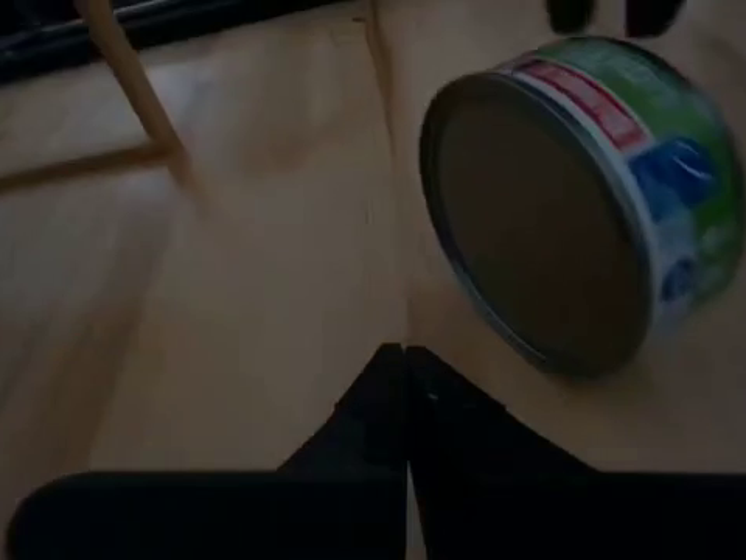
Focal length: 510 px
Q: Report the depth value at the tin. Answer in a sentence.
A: The range from the camera to the tin is 10.7 centimeters.
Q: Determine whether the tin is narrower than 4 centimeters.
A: no
